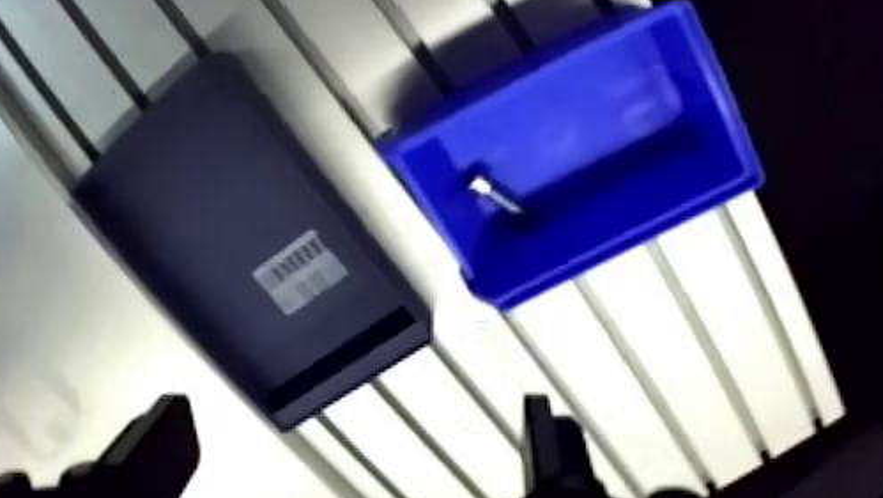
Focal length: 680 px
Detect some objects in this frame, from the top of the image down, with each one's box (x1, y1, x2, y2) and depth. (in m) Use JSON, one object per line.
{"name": "blue plastic bin", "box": [379, 2, 763, 310], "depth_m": 0.380}
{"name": "dark gray box", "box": [76, 55, 430, 429], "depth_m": 0.379}

